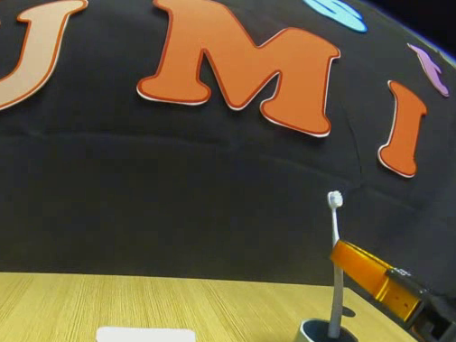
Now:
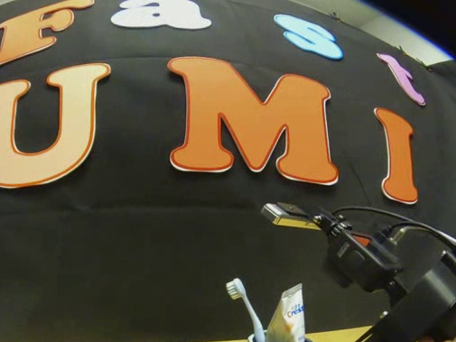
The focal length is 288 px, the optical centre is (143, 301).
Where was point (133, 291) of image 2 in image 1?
[82, 222]
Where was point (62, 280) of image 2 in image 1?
[10, 208]
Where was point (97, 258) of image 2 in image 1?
[47, 186]
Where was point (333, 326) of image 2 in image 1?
[293, 277]
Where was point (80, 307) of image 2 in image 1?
[27, 236]
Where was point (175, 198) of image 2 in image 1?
[138, 128]
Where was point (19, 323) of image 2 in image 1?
out of view
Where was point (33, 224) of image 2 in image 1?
out of view
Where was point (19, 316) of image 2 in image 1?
out of view
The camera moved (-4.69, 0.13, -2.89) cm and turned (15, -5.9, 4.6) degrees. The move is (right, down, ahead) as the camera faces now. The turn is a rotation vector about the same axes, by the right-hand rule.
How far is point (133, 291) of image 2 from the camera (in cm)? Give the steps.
In image 1: (82, 222)
Lens distortion: too large to triangulate
Depth ≈ 57.8 cm
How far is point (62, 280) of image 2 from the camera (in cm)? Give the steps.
In image 1: (10, 208)
Lens distortion: too large to triangulate
Depth ≈ 56.7 cm
